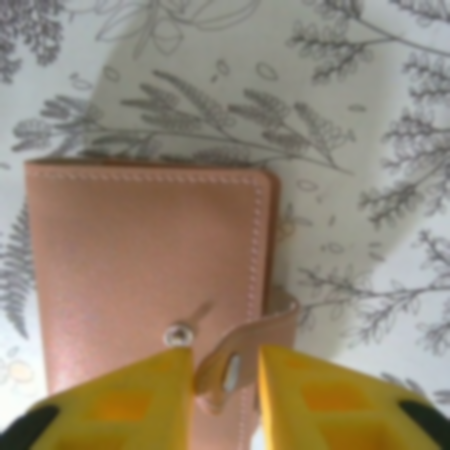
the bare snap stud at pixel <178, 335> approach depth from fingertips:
0.7in.
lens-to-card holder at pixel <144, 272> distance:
4.3in.
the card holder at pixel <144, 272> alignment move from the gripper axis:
Left: 0.9in and up: 0.5in.
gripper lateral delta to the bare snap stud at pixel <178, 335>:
Left: 0.6in.
